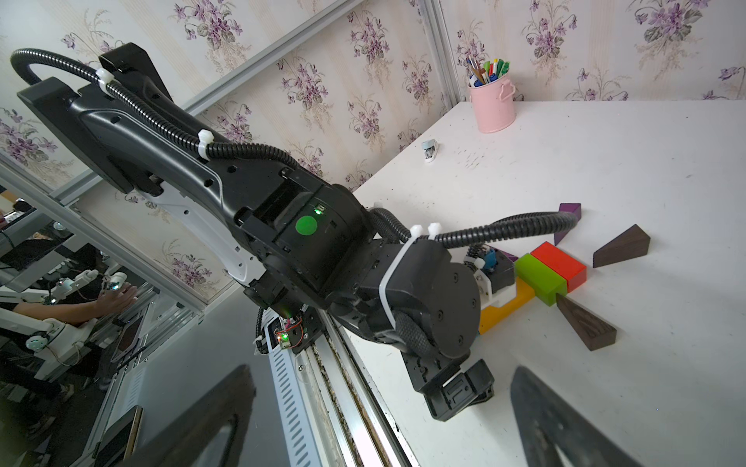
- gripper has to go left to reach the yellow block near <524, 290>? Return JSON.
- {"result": false}
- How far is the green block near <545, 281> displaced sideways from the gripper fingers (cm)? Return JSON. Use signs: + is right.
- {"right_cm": 21.5}
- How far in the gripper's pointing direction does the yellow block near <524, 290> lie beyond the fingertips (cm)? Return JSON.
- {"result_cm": 22.3}
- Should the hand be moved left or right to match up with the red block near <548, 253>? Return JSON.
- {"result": "right"}
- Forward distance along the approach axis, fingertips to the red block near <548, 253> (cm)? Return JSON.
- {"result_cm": 24.7}
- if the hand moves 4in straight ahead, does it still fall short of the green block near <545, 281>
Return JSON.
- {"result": true}
